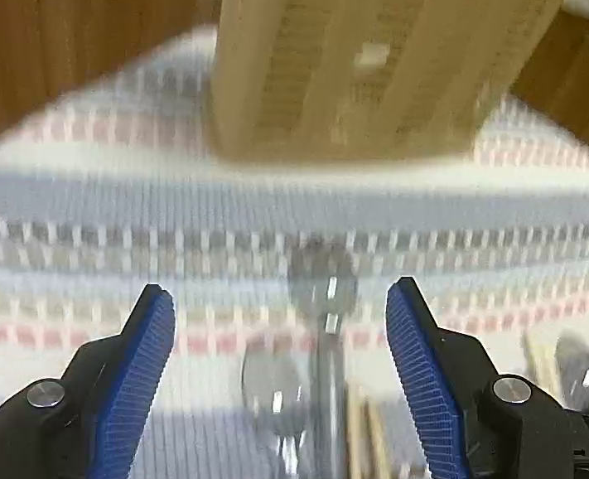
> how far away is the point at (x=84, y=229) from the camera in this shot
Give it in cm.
It's 24.2 cm away.
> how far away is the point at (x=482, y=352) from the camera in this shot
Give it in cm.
It's 9.3 cm away.
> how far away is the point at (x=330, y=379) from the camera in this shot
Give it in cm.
It's 23.0 cm away.
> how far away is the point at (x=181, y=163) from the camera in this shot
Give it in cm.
It's 28.2 cm away.
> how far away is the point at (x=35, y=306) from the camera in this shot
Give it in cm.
It's 21.3 cm away.
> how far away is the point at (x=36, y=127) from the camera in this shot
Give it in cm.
It's 26.8 cm away.
